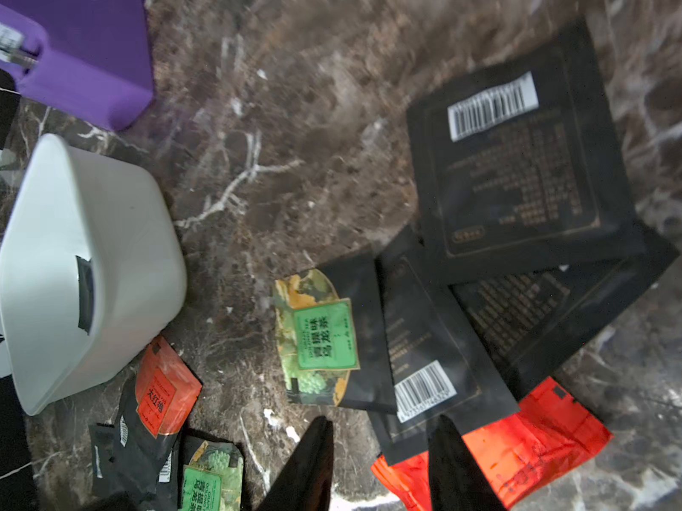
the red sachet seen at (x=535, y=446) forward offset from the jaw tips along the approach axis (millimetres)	13
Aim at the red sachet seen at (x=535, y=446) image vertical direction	down
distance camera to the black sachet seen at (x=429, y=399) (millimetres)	141
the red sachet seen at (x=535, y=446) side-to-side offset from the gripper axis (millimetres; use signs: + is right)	65
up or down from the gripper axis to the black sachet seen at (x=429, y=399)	down
